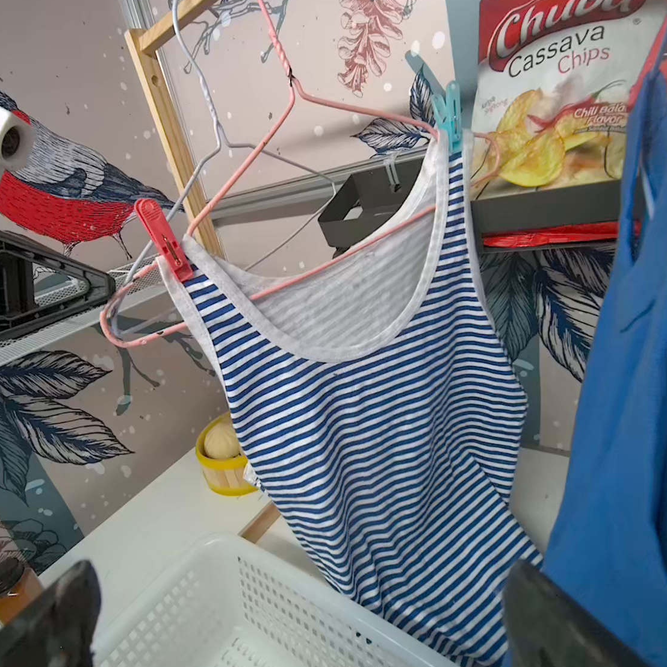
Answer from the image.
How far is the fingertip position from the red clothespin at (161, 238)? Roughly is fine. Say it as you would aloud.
Two hundred sixty millimetres.

